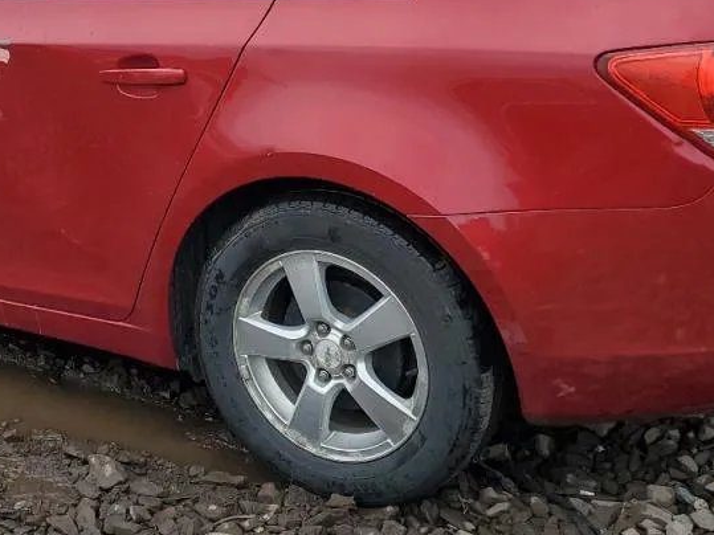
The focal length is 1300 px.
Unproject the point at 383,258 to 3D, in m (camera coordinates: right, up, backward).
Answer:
(0.05, 0.02, -2.80)

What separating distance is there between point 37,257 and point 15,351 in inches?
28.9

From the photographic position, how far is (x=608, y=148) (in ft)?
8.46

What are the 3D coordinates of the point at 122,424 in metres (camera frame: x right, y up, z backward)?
(-0.64, -0.43, -3.53)

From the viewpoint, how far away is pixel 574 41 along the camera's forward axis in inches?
102

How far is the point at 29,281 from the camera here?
3.34 meters

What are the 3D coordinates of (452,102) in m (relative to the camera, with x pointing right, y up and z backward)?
(0.19, 0.34, -2.68)

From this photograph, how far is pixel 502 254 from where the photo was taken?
2669 millimetres

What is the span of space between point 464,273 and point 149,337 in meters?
0.89

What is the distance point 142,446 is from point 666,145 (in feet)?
5.23

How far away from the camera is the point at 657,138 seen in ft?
8.40

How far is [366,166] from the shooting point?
2.72 metres

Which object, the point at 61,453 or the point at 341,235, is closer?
the point at 341,235

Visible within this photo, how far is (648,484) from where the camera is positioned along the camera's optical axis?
10.6 ft

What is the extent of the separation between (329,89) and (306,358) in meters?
0.64

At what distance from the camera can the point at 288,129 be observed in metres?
2.80

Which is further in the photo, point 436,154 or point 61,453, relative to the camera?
point 61,453

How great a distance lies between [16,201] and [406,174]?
112cm

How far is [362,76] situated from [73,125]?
0.79 m

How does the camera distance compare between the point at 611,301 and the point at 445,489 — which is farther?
the point at 445,489

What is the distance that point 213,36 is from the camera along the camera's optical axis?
290cm
